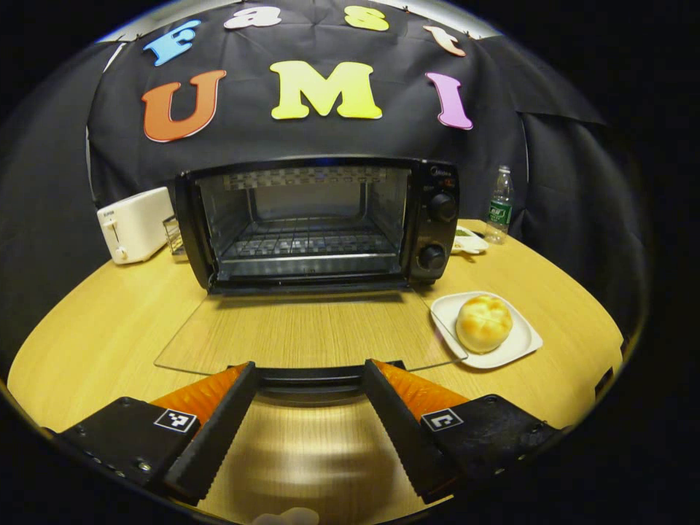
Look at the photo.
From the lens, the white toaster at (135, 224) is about 32.3 cm away.
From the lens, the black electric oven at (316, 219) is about 46.6 cm away.
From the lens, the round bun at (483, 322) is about 21.6 cm away.
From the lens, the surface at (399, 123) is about 59.9 cm away.
